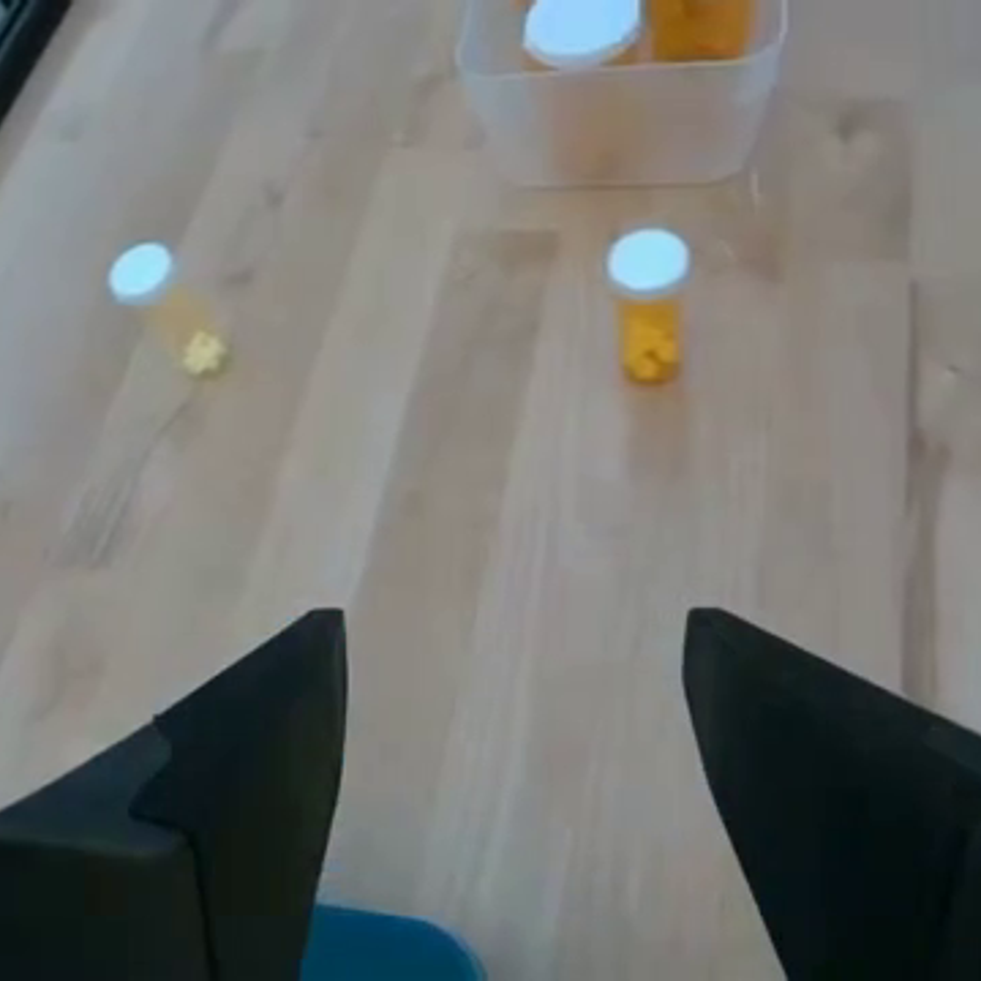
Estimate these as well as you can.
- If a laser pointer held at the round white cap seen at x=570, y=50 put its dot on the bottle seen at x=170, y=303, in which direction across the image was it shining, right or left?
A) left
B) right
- A)
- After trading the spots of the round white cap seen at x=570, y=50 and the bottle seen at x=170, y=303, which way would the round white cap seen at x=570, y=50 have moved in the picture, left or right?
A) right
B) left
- B)
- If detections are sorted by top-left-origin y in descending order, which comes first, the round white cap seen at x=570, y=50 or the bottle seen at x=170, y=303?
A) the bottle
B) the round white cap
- A)
